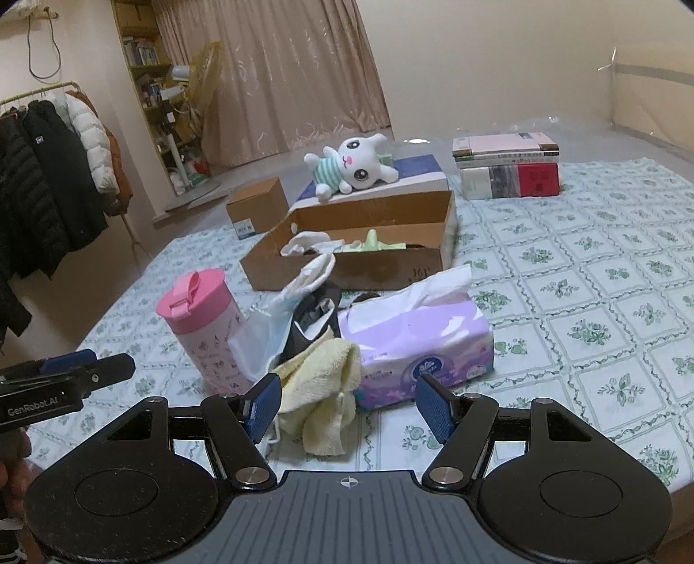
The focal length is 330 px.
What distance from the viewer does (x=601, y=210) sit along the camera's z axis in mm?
471

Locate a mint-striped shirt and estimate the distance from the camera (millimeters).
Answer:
[330, 173], 680 millimeters

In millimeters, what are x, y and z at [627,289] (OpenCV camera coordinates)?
(351, 3, 304)

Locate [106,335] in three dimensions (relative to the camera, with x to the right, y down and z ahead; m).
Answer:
(-0.532, 0.110, 0.582)

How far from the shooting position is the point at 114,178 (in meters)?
1.038

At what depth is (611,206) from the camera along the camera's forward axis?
0.475 meters

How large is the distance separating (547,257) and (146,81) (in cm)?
255.0

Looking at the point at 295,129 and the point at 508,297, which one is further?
the point at 295,129

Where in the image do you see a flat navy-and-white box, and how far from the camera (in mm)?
[420,174], 684 mm

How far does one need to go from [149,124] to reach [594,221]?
224.3 cm

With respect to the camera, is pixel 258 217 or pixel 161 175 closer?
pixel 258 217

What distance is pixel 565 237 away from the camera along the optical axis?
43.5 centimetres

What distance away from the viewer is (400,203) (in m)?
0.590

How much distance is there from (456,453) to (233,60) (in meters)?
2.491

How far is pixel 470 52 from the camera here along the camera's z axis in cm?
125.5

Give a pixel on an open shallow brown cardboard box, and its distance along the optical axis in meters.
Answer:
(350, 265), 0.448 meters

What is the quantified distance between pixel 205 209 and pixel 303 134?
88.4 centimetres

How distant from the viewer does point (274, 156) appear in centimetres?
210.9

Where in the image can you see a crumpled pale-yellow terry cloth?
[321, 393]

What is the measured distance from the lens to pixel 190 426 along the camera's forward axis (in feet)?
0.264

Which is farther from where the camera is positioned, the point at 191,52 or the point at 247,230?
the point at 191,52
